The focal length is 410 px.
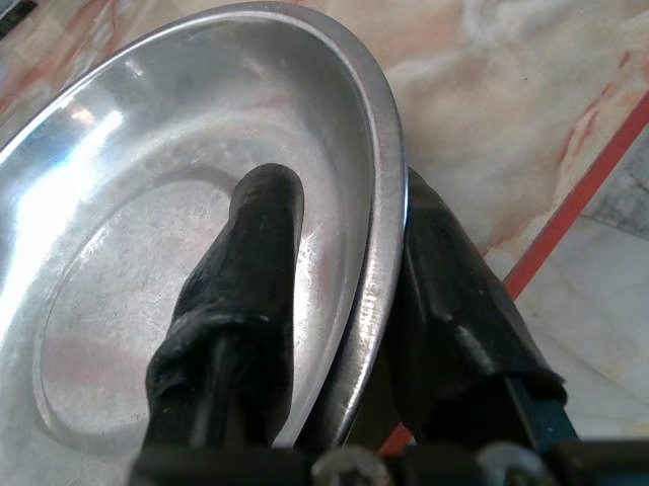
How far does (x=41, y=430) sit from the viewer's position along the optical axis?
0.14 meters

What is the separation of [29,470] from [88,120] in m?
0.13

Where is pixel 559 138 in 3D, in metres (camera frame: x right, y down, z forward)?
(0.062, -0.027, 0.109)

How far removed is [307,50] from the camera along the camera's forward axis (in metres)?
0.12

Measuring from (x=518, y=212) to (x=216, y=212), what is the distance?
99 mm

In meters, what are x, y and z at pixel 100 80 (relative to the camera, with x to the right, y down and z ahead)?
(-0.095, -0.068, 0.176)

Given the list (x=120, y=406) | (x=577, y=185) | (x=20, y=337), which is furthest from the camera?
(x=20, y=337)

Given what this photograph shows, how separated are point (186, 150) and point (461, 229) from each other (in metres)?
0.13

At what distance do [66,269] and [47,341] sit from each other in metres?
0.03

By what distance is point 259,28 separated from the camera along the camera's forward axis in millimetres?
135

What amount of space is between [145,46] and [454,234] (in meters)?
0.16

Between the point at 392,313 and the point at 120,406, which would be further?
the point at 120,406

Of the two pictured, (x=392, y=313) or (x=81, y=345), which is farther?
(x=81, y=345)

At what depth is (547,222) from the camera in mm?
101

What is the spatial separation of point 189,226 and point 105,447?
7.4 centimetres

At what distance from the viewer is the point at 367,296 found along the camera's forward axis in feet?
0.21

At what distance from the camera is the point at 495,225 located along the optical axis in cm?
10.6

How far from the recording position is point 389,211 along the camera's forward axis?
0.230 feet

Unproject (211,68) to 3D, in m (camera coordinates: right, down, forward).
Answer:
(-0.043, -0.065, 0.158)

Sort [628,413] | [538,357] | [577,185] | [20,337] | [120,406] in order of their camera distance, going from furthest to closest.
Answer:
[628,413] → [20,337] → [120,406] → [577,185] → [538,357]

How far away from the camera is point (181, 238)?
0.15 meters

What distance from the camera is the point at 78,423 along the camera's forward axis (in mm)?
130

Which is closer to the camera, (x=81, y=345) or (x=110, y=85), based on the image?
(x=81, y=345)
